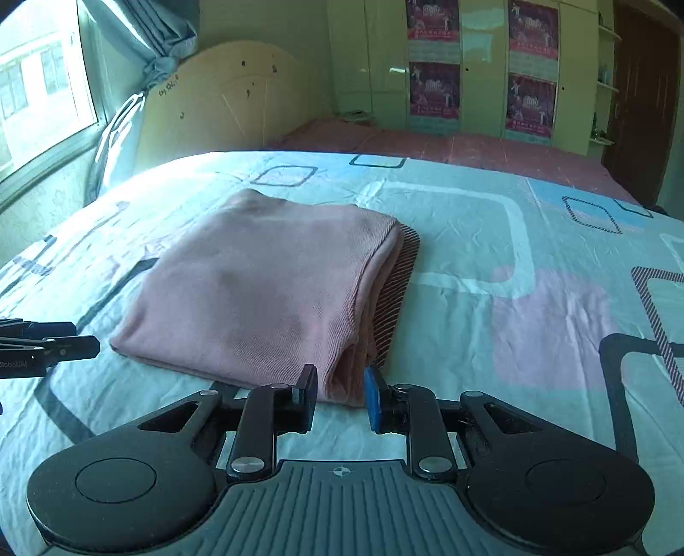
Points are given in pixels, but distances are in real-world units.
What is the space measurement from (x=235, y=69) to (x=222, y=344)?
135.7 cm

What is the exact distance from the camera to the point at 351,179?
48.7 centimetres

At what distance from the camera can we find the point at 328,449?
180 mm

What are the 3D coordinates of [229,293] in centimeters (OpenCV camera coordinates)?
(-9.7, -0.3, 25.6)

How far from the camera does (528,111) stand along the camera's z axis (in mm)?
1696

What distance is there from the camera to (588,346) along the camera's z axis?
0.216 metres

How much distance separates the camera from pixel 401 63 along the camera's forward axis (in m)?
1.774

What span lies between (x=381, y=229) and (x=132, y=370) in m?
0.274

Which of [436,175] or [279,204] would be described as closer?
[279,204]

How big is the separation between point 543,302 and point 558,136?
2.325 metres

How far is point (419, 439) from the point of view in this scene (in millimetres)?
66

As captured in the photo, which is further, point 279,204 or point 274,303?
point 279,204

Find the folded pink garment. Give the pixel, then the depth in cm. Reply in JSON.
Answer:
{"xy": [265, 291], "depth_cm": 25.9}

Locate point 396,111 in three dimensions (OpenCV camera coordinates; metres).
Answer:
(0.383, -1.361, 2.039)

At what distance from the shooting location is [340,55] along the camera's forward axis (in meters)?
1.838

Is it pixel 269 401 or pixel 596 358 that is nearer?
pixel 269 401

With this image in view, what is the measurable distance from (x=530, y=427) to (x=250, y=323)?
0.203 meters

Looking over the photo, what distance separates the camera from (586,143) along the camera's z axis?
165.1 cm
